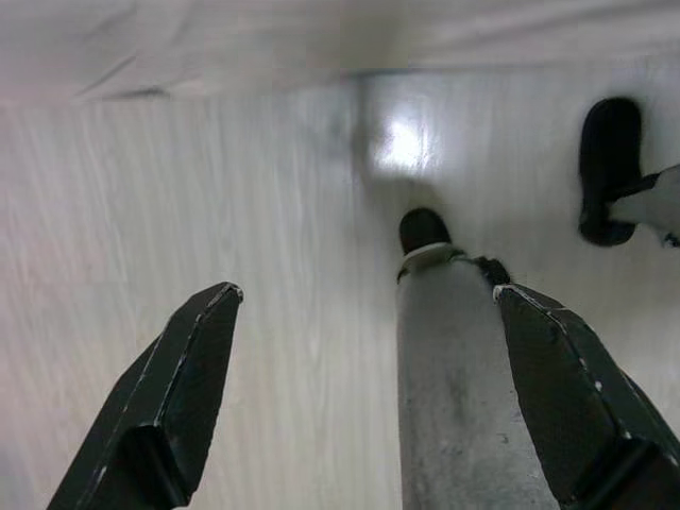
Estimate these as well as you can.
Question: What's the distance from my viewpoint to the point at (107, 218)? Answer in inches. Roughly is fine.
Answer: 25 inches

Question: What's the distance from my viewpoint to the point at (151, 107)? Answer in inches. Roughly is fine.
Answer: 23 inches

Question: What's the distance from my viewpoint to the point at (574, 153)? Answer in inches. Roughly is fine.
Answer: 22 inches

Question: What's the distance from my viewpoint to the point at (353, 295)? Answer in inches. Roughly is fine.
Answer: 25 inches

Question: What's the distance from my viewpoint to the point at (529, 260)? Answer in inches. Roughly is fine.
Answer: 24 inches

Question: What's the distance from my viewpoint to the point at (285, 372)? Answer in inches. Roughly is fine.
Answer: 26 inches

